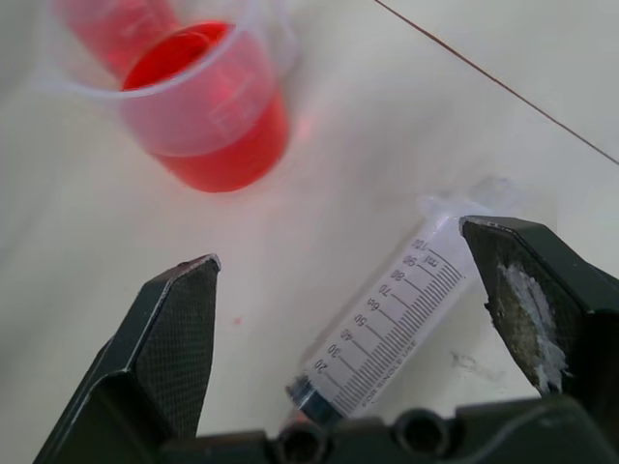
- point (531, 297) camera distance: 2.8 inches.
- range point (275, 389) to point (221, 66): 5.7 inches.
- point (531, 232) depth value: 2.9 inches.
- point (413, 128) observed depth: 8.9 inches.
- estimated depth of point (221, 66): 5.9 inches.
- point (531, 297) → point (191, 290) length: 2.7 inches.
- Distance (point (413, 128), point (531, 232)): 6.5 inches.
